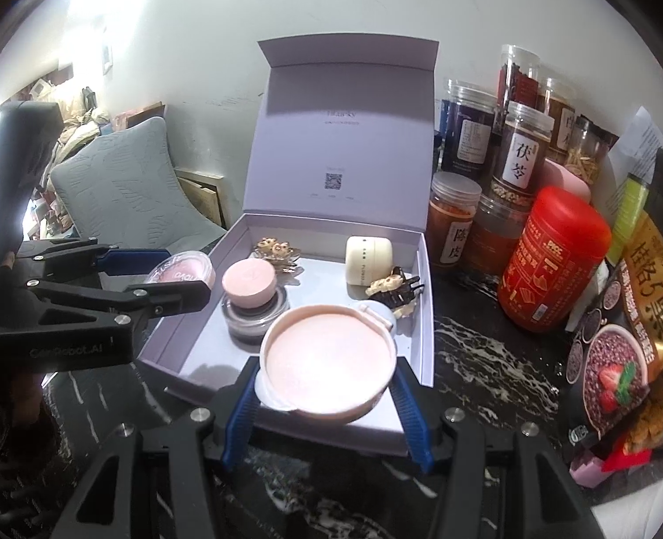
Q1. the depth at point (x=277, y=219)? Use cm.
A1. 32.5 cm, roughly.

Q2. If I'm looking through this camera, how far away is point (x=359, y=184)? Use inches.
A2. Roughly 11.8 in from the viewpoint.

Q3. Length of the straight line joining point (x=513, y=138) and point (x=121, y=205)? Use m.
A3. Around 0.940 m, point to point.

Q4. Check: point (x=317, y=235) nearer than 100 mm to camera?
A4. no

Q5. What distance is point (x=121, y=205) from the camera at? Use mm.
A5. About 633 mm.

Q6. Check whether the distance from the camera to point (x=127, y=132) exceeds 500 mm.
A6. yes

